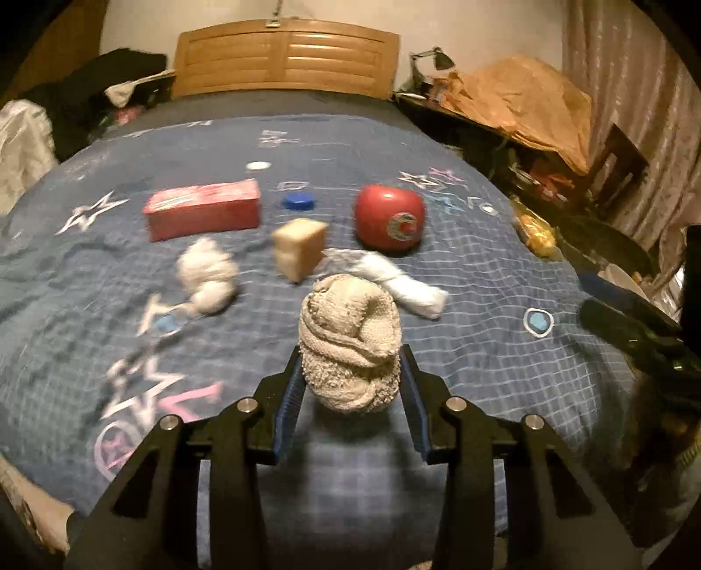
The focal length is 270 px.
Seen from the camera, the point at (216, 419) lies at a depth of 7 cm.
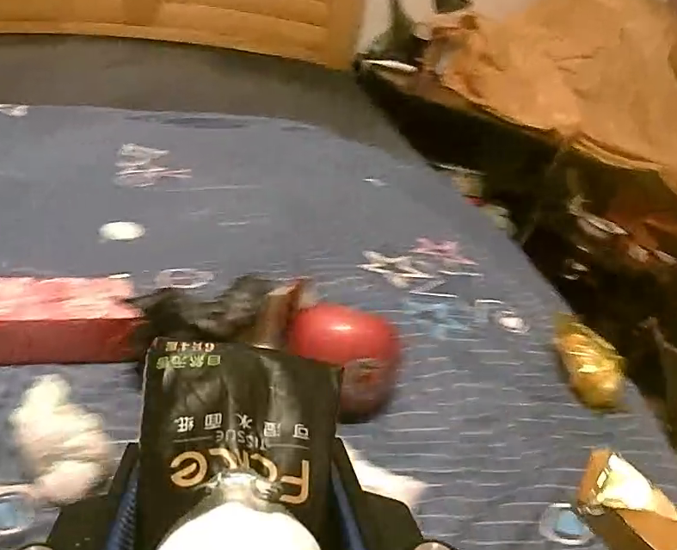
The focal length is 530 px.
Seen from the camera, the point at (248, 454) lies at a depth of 10 cm.
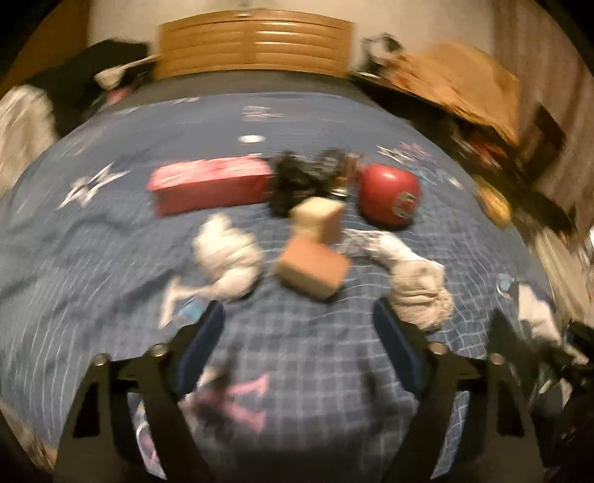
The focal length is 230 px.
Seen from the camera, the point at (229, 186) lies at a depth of 23 cm.
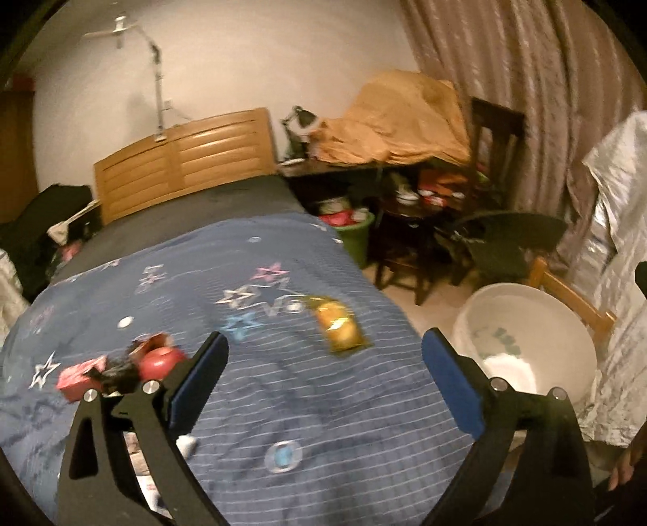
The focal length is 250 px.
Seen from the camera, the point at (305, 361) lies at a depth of 30 cm.
